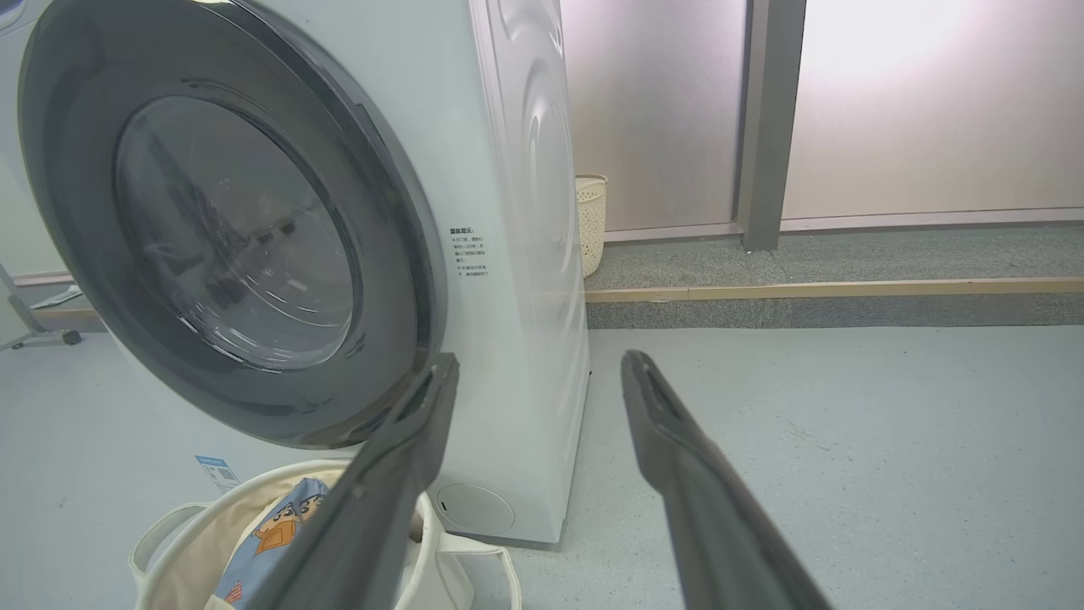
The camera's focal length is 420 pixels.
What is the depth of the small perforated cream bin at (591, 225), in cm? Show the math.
Actual size ≈ 26.6 cm
Edge pixels: (591, 174), (591, 275)
Apparent size = 275 − 174 = 101 px
Distance = focal length × actual size / apparent size = 420 × 26.6 / 101 = 110.6 cm
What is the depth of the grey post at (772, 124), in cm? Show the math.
Actual size ≈ 13.1 cm
Edge pixels: (741, 123), (793, 126)
Apparent size = √((793 − 741)² + (126 − 123)²) = 52 px
Distance = focal length × actual size / apparent size = 420 × 13.1 / 52 = 105.8 cm
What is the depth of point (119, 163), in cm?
42.9
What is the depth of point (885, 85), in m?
1.036
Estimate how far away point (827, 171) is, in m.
1.158
